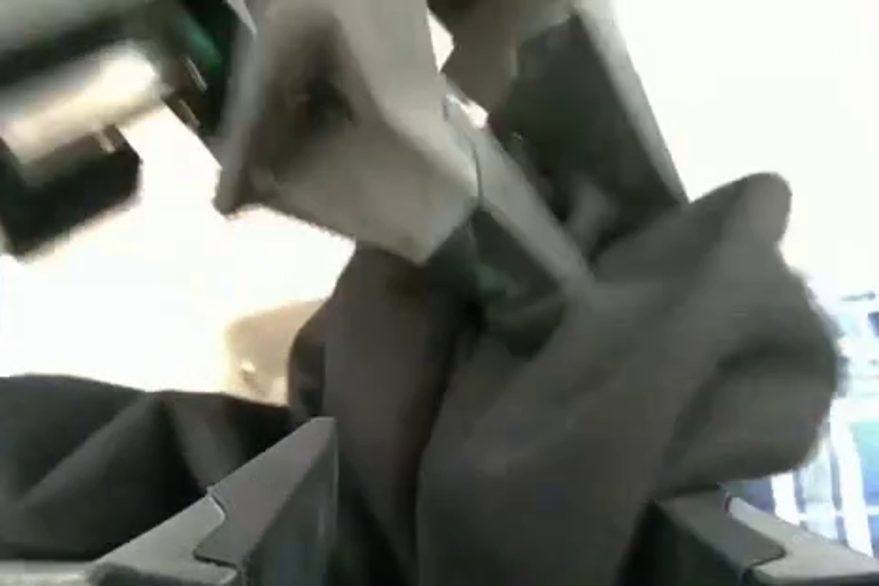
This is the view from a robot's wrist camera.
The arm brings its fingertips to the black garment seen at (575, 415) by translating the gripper two centimetres to the right, two centimetres up and two centimetres back.
